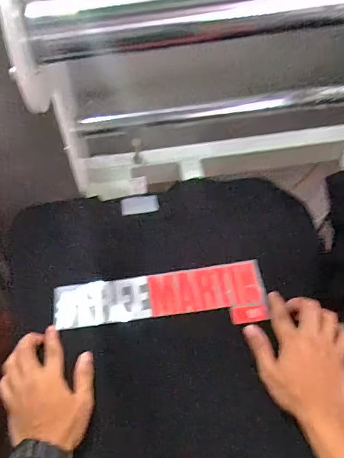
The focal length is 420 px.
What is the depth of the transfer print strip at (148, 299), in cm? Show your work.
Edge pixels: (52, 318), (265, 289)
Actual size ≈ 29.0 cm
Size in the image = √((265 - 52)² + (318 - 289)²) = 215 px
Depth = focal length × actual size / size in the image = 420 × 29.0 / 215 = 56.7 cm
